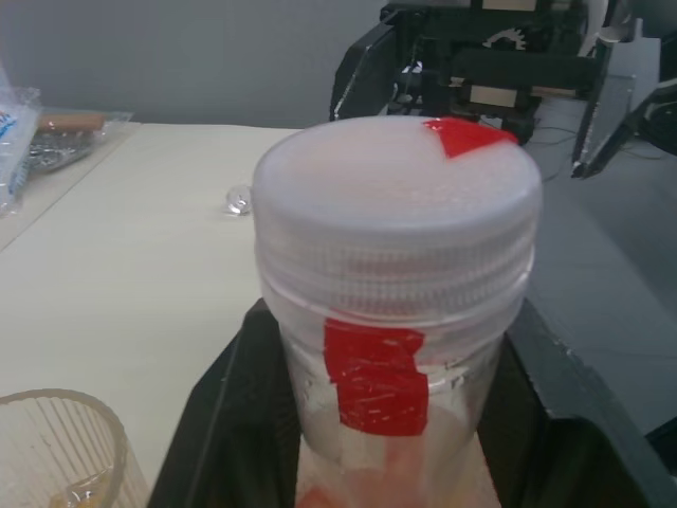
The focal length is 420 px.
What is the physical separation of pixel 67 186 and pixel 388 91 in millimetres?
434

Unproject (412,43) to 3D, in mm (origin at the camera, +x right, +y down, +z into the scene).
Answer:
(32, -87, 174)

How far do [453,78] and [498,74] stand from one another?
0.019m

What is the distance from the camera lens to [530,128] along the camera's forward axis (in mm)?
173

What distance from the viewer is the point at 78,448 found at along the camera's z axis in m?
0.146

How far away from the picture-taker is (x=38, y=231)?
15.36 inches

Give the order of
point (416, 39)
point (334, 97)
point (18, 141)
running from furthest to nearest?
point (18, 141) > point (416, 39) > point (334, 97)

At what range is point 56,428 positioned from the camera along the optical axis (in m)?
0.143

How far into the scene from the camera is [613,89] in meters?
0.111

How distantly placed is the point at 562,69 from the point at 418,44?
0.058 m

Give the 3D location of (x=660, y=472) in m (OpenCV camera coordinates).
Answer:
(0.051, 0.034, 0.064)

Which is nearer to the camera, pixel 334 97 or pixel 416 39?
pixel 334 97

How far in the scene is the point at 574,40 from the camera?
0.152 m

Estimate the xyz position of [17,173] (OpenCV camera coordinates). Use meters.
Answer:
(-0.317, -0.079, 0.413)

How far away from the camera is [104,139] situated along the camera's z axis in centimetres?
56.2

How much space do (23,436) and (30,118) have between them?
407 millimetres

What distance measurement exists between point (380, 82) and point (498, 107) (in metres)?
0.055

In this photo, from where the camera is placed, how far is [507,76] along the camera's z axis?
165 millimetres

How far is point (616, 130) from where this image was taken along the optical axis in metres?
0.102

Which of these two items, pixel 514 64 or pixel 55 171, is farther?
pixel 55 171

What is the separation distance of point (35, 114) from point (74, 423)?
41.6cm

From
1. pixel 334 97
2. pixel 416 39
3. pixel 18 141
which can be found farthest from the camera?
pixel 18 141
